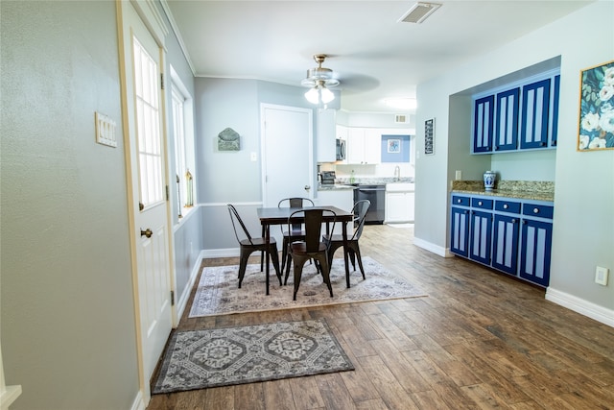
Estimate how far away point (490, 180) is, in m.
4.305
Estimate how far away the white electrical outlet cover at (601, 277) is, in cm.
265.4
